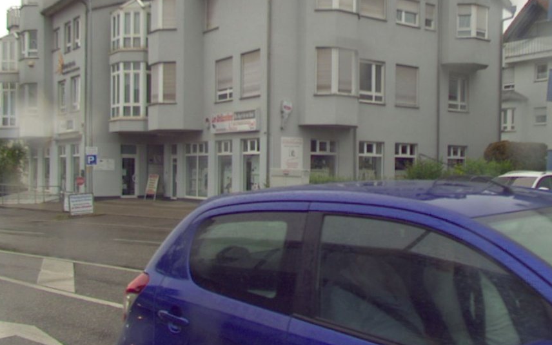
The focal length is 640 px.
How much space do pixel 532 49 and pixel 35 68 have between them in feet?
96.4

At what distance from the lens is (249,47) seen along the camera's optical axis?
80.6 ft

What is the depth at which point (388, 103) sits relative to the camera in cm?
2665

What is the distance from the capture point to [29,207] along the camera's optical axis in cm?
3069

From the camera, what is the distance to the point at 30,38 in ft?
116

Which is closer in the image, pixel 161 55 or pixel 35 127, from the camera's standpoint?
pixel 161 55

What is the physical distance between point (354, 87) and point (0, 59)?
2215 centimetres

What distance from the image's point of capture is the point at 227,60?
2602cm

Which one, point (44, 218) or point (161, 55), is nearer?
point (44, 218)

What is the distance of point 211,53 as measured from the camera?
26.9 m

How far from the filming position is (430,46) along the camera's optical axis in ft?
92.2

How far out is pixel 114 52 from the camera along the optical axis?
29602mm

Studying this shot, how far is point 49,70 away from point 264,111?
16306mm

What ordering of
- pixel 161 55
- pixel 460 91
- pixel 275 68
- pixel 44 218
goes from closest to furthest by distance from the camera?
pixel 275 68 → pixel 44 218 → pixel 161 55 → pixel 460 91

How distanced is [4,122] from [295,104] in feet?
72.1

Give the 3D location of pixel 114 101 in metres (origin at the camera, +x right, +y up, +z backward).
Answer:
(-7.30, 3.13, -29.38)

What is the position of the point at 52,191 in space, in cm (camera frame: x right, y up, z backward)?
(-1184, -95, -3459)

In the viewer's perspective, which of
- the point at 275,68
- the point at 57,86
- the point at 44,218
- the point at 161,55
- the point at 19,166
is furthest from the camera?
the point at 19,166

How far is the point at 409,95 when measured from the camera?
27.5 m

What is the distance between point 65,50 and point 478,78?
20573mm

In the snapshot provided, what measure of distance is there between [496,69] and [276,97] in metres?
13.2

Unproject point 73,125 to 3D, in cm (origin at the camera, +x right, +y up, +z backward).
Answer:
(-973, 220, -3127)

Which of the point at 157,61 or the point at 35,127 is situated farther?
the point at 35,127
